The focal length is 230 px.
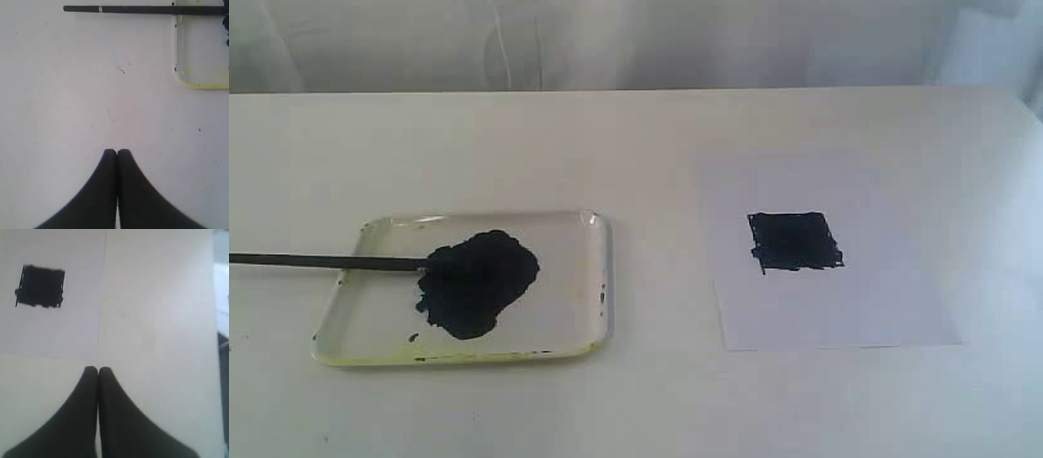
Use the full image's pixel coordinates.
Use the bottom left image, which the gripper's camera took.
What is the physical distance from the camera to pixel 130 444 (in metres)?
0.062

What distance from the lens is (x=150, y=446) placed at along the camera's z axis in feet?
0.201

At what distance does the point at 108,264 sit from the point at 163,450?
39.8 centimetres

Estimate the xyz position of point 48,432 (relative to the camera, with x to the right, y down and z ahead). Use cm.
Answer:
(-1.8, 2.5, 6.7)

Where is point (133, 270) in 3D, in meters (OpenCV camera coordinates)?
(0.035, -0.132, 0.423)

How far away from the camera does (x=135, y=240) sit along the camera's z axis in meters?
0.447

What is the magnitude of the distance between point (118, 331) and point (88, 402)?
0.301 m

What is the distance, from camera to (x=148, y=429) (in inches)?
2.73

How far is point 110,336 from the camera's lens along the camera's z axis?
37.8 cm

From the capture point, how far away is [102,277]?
0.408 m

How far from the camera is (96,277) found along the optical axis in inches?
15.98

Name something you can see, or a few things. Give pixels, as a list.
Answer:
- drawn square (40, 286)

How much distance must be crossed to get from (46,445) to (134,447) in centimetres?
2.2

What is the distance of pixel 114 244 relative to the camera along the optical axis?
437 millimetres
